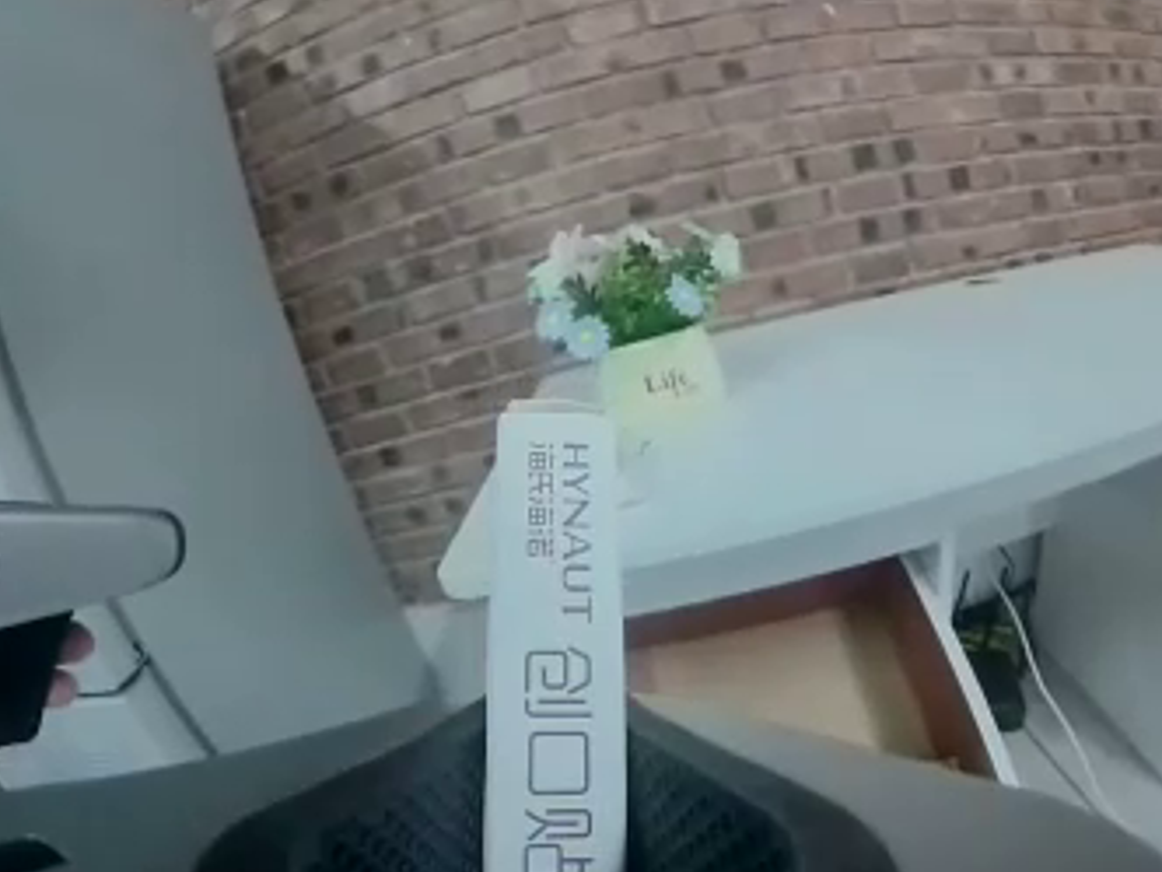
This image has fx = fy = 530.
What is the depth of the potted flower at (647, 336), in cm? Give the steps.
Real size: about 14.8 cm
Edge pixels: (540, 330), (708, 340)
Size in the image = sqrt((708 - 540)^2 + (340 - 330)^2) = 168 px
Distance from the camera = focal length * real size / size in the image = 530 * 14.8 / 168 = 46.7 cm
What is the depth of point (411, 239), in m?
0.787
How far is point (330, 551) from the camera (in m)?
0.752
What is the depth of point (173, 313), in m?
0.518
